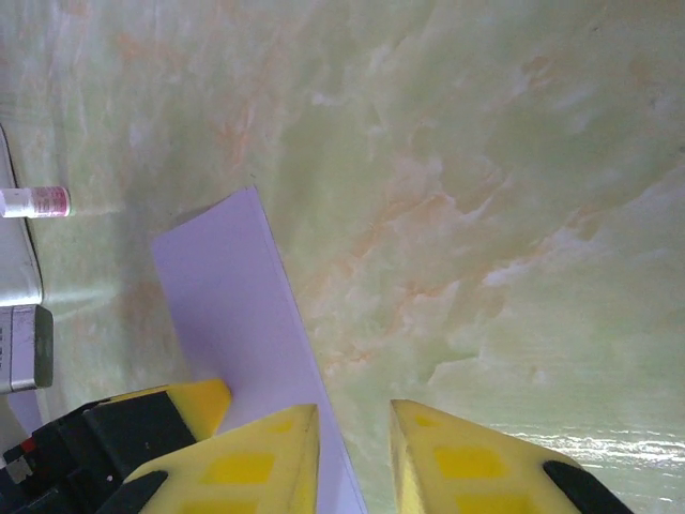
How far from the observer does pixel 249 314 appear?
242 millimetres

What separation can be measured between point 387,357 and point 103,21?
1.063 feet

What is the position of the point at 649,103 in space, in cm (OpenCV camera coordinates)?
(8.3, -4.2, 11.3)

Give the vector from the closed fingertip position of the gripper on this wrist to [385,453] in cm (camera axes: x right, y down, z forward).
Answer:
(1.7, 5.3, 9.7)

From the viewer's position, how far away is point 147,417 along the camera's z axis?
197mm

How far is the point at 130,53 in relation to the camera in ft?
0.953

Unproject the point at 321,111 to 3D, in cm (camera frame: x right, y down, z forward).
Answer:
(-1.1, -6.6, 18.7)

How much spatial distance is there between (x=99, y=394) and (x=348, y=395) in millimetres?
352

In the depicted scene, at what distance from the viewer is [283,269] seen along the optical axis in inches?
8.57

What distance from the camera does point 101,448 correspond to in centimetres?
18.5

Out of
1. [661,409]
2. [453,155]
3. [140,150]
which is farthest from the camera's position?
[140,150]

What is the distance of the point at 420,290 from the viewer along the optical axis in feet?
0.549

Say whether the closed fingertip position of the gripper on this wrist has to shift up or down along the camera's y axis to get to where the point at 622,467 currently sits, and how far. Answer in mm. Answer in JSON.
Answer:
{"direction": "down", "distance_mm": 29}

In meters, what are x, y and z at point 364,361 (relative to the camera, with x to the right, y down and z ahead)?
(0.009, 0.047, 0.191)

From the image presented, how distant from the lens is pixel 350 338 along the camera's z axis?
19.4 centimetres

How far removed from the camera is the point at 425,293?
166 millimetres

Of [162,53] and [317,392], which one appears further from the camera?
[162,53]

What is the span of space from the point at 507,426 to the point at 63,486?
0.186 meters

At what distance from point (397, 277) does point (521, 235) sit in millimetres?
53

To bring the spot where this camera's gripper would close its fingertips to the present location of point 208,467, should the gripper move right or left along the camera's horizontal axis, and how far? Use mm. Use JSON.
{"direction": "left", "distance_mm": 24}

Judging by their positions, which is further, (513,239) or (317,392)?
(317,392)

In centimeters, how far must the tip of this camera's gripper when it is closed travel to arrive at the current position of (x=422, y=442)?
2.5

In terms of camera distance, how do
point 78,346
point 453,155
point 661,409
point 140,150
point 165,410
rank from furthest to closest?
point 78,346 > point 140,150 > point 165,410 > point 453,155 > point 661,409

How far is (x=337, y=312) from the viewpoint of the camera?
19.7 cm

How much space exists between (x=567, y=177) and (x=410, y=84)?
67 mm

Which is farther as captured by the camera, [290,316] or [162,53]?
[162,53]

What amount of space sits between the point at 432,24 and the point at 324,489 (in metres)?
0.219
